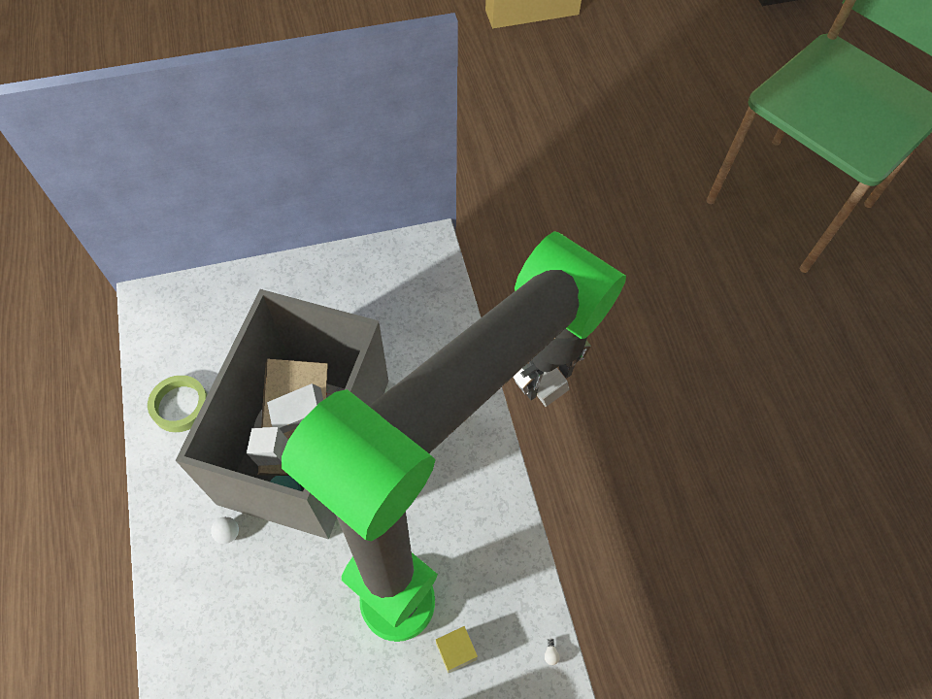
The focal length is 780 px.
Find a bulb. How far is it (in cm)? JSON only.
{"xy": [551, 652], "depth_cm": 118.3}
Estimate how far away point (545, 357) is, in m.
1.015
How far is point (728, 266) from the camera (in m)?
2.525
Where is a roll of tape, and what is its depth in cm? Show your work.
Pixel: (163, 390)
Opposite edges: (162, 428), (187, 376)
Size in pixels = √((187 - 162)² + (428 - 376)²) = 58 px
True size ≈ 10.0 cm
Depth = focal length · true size / size in pixels = 780 · 10.0 / 58 = 134.5 cm
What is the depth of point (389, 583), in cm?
93.9
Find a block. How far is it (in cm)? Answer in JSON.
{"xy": [293, 407], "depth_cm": 117.8}
